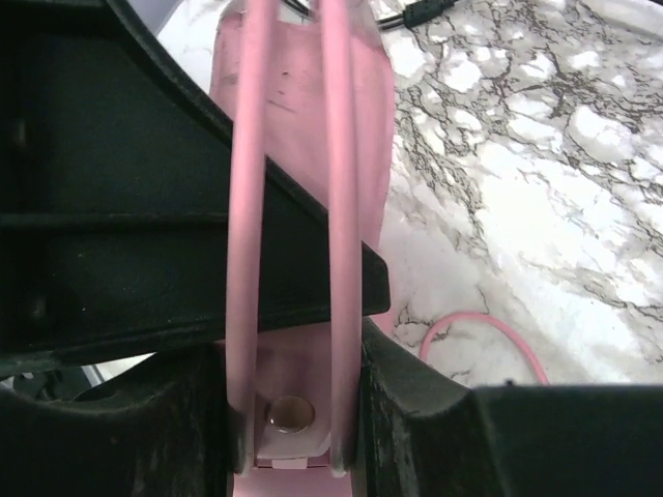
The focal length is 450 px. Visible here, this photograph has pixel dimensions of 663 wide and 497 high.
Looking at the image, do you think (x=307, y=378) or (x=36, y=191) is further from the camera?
(x=307, y=378)

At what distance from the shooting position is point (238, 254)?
0.084 metres

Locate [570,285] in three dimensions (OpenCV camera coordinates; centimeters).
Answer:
(12.9, 2.0, 24.9)

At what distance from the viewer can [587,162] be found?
0.849 ft

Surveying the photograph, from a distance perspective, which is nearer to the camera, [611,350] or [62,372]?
[611,350]

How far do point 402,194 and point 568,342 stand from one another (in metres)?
0.129

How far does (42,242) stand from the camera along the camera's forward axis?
7.5 centimetres

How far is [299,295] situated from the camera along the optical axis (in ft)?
0.318

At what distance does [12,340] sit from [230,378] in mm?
38

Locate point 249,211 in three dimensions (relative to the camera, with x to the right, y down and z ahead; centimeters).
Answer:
(-1.6, -0.7, 8.5)

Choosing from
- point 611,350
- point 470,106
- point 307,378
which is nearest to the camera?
point 307,378

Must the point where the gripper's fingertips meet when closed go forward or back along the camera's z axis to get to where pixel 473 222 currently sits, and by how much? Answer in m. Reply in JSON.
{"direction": "forward", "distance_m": 0.128}

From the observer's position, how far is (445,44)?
0.309 metres

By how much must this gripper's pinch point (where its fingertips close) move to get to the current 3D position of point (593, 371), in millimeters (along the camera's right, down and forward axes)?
(148, 43, 88)

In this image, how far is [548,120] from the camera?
0.272 meters

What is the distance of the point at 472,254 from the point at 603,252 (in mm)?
67

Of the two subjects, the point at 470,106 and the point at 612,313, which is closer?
the point at 612,313

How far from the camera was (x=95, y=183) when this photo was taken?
0.081m

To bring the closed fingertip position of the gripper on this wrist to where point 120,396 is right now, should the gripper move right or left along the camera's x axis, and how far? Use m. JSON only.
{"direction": "left", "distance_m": 0.020}

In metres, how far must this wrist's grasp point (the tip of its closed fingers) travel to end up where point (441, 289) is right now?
0.150

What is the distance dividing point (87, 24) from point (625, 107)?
0.906ft

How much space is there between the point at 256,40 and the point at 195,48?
371mm

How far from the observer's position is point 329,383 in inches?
4.03

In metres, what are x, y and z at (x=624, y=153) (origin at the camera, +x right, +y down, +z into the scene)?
(0.159, -0.052, 0.252)

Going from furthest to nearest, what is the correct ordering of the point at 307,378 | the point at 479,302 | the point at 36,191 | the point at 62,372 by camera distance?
1. the point at 62,372
2. the point at 479,302
3. the point at 307,378
4. the point at 36,191

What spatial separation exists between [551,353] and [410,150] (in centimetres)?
14.9

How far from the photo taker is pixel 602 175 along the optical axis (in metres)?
0.254
